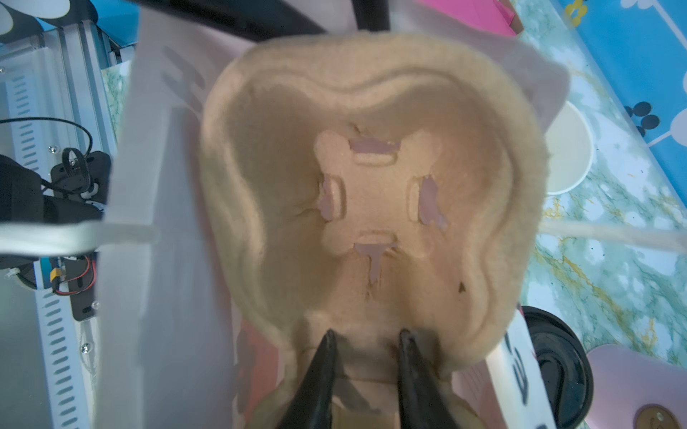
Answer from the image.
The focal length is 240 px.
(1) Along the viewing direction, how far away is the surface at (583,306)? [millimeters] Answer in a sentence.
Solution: Along the camera's viewing axis, the surface at (583,306) is 314 millimeters out.
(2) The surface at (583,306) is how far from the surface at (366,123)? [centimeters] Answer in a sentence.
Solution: Measured point to point, the surface at (366,123) and the surface at (583,306) are 40.4 centimeters apart.
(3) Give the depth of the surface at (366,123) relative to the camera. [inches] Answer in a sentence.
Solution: From the lens, the surface at (366,123) is about 3.1 inches away.
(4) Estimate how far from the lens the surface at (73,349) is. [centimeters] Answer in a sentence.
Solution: The distance between the lens and the surface at (73,349) is 28.5 centimeters.
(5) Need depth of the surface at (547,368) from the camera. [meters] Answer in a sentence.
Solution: Relative to the camera, the surface at (547,368) sits at a depth of 0.184 meters.
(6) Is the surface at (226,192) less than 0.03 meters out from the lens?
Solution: No
